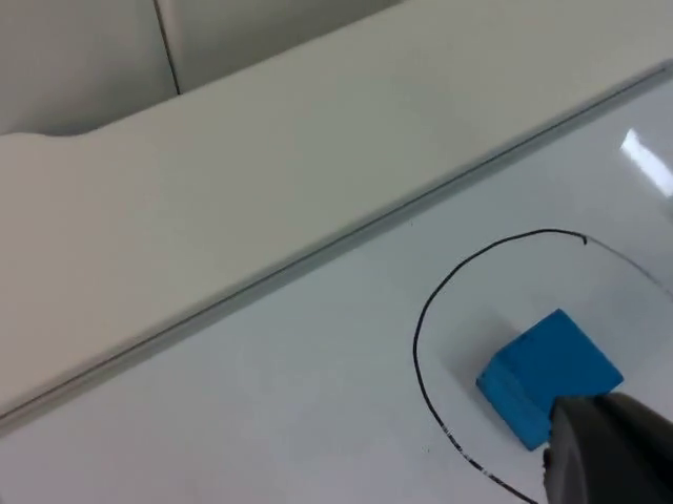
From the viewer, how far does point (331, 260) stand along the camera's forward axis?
0.430 metres

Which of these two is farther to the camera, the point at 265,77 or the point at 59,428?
the point at 265,77

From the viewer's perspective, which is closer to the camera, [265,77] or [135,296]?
[135,296]

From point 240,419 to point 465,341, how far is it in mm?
146

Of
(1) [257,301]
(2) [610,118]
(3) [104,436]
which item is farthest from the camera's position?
(2) [610,118]

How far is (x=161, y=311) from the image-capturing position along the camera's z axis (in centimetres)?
41.0

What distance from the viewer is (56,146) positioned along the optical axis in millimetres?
471

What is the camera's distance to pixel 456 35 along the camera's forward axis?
0.541m

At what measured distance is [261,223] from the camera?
445mm

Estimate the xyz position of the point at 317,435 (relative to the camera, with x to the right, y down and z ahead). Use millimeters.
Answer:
(-14, 100, 375)

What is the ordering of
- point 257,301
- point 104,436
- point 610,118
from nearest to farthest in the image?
point 104,436
point 257,301
point 610,118

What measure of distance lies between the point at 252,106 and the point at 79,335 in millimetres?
213

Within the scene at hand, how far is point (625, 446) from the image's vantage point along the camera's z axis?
96 mm

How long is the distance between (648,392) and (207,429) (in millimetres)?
264

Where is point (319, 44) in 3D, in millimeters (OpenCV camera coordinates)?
(-18, -180, 531)

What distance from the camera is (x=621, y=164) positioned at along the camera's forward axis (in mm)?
478

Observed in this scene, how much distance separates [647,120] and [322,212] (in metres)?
0.264

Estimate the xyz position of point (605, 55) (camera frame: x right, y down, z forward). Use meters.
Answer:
(0.217, -0.171, 0.535)

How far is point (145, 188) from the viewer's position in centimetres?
45.6

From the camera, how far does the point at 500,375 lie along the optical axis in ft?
1.164

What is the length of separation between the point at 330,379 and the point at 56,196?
23.1cm

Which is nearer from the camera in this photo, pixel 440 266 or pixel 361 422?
pixel 361 422

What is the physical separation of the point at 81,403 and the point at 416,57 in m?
0.360
